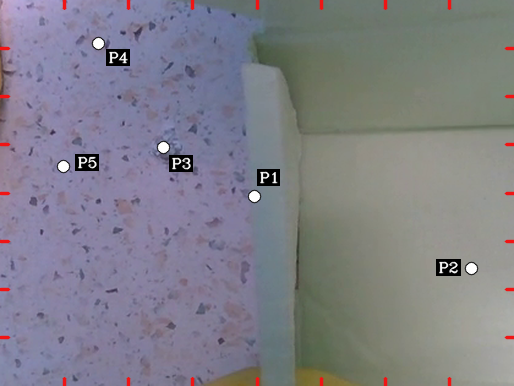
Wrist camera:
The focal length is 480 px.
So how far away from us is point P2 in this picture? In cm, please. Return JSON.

{"estimate_cm": 9.7}

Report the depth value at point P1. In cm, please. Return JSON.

{"estimate_cm": 6.9}

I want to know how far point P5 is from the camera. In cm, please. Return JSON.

{"estimate_cm": 12.8}

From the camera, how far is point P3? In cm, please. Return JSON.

{"estimate_cm": 12.1}

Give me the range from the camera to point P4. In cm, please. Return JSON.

{"estimate_cm": 13.0}

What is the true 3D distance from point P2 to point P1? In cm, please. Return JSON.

{"estimate_cm": 5.5}

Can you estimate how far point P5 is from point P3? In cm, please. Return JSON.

{"estimate_cm": 2.8}

